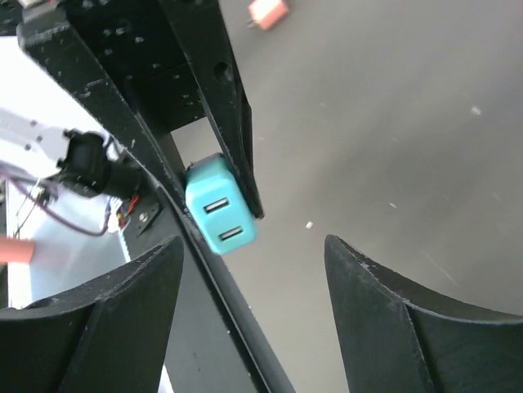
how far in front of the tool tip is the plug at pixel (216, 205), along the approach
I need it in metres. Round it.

about 0.02 metres

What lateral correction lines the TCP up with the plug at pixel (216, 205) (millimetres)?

18 millimetres to the left

